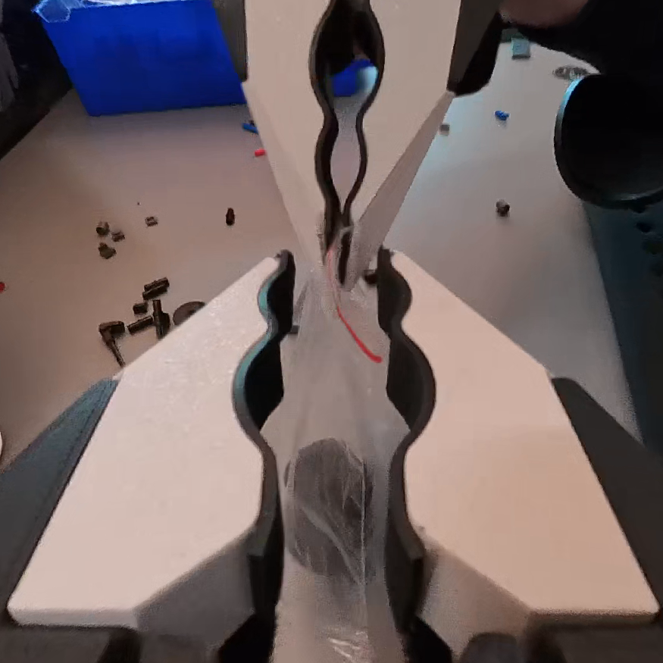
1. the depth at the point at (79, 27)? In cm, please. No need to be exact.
Approx. 53 cm
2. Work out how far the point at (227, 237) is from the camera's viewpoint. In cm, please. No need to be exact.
Approx. 45 cm
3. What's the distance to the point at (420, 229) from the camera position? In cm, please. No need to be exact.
Approx. 44 cm
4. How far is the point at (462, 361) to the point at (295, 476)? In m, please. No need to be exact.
Approx. 0.15 m
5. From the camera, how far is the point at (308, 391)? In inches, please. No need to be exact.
Approx. 13 in
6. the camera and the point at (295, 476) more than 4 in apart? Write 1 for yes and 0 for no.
1
